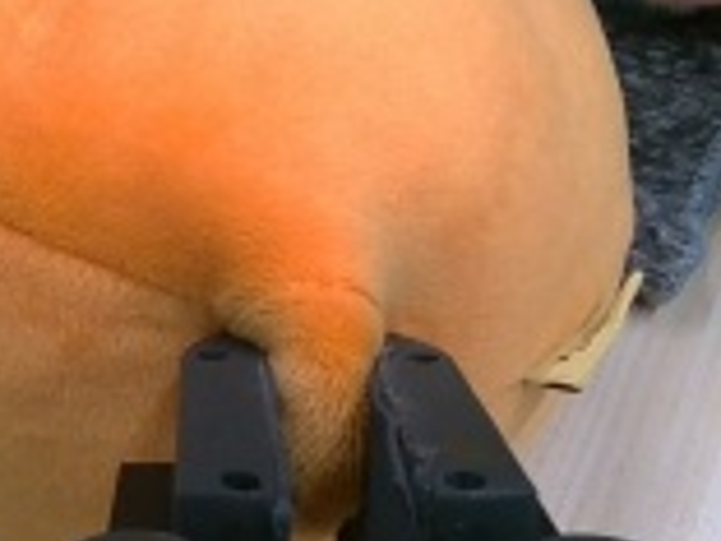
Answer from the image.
Distance of the spot at (279, 20) from the lens? Tell me briefly.
9.3 centimetres from the camera.
Report the depth value at the spot at (150, 20). Tell me briefly.
Roughly 9.0 centimetres.
What distance separates the spot at (34, 321) from the camera? Tell me briefly.
Estimated at 9.0 centimetres.
What depth would a depth sensor at the camera report for the spot at (247, 154)? Tell me briefly.
It's about 8.8 centimetres away.
How far back from the lens is the spot at (256, 71)? Tell me briefly.
That's 9.1 centimetres.
